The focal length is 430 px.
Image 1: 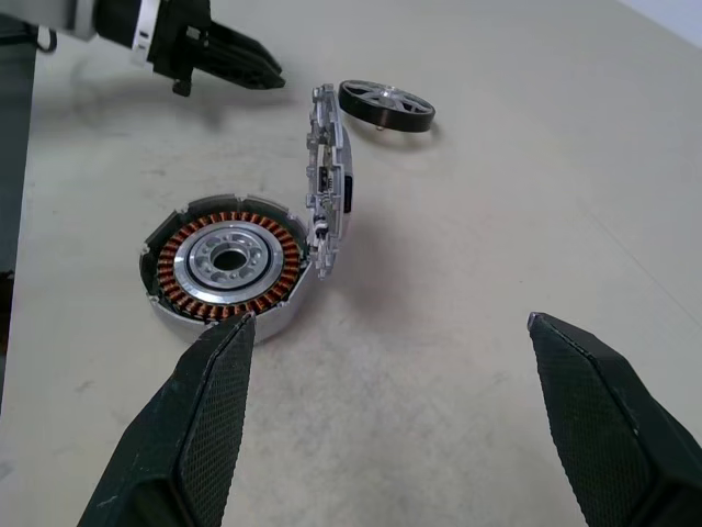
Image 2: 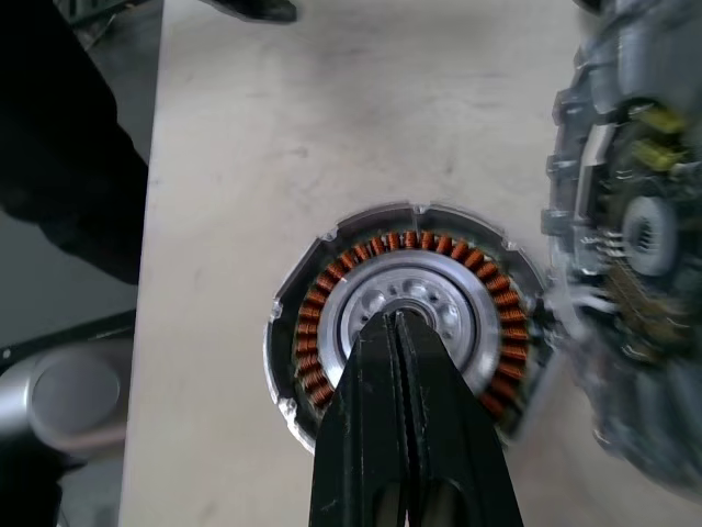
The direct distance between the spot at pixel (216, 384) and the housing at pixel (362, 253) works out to 2.9 inches.
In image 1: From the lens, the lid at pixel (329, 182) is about 7.6 inches away.
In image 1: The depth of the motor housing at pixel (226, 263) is 9.1 inches.
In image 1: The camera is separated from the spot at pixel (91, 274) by 9.4 inches.
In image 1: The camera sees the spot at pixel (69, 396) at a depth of 7.6 inches.
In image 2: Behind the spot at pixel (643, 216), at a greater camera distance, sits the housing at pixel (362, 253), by 2.8 inches.
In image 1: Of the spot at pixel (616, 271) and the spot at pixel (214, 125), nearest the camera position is the spot at pixel (616, 271).
